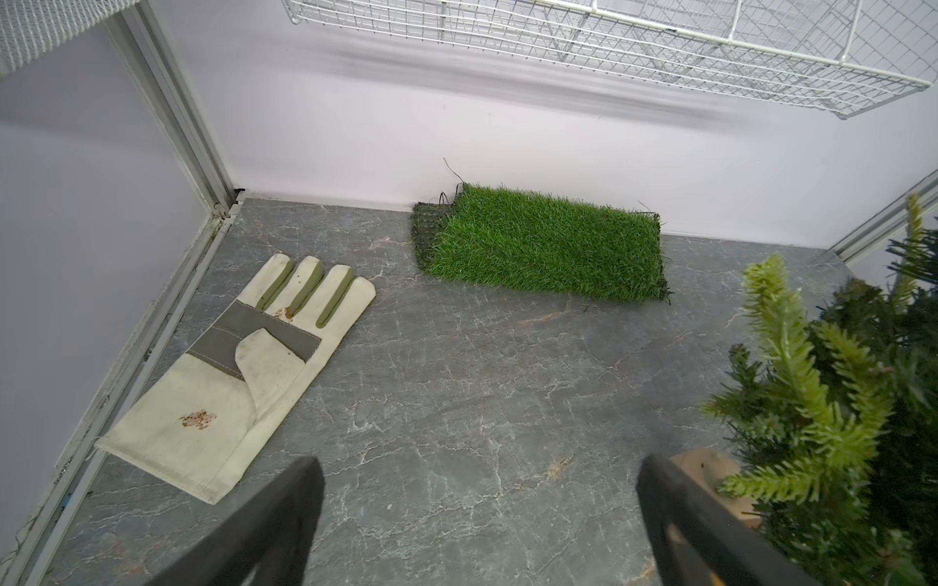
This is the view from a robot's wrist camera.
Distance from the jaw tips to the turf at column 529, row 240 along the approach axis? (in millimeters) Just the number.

399

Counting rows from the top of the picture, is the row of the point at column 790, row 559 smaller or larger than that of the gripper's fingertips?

Larger

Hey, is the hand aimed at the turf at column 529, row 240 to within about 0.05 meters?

No

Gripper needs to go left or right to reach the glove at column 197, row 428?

left

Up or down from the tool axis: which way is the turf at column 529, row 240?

down

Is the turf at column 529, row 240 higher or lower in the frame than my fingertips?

Higher

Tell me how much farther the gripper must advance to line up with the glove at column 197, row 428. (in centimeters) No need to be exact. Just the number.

16

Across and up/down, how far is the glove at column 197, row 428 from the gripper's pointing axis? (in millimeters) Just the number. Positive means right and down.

(-262, 163)

